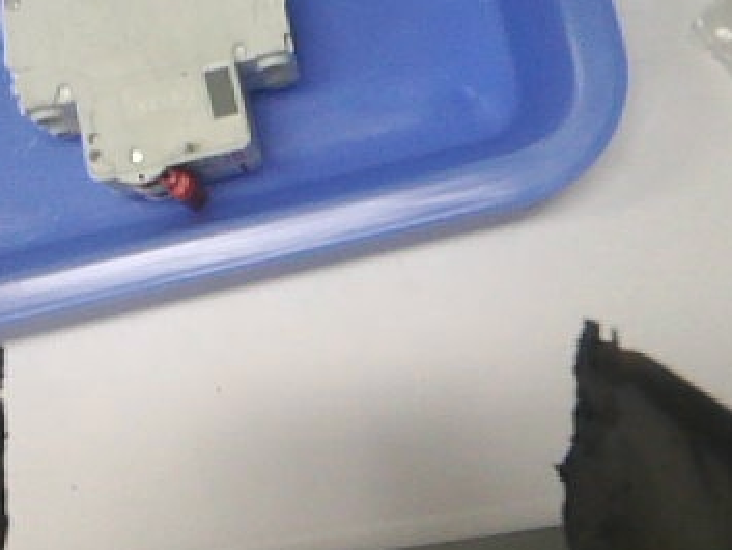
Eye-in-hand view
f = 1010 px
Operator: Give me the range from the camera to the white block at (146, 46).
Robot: 26.4 cm
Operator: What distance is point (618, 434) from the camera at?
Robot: 10.5 cm
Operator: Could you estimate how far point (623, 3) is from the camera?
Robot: 30.6 cm
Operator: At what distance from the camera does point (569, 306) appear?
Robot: 29.8 cm
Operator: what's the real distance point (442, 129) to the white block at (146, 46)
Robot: 9.0 cm
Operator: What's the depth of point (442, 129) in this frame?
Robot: 29.9 cm
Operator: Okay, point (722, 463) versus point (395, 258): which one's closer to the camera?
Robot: point (722, 463)
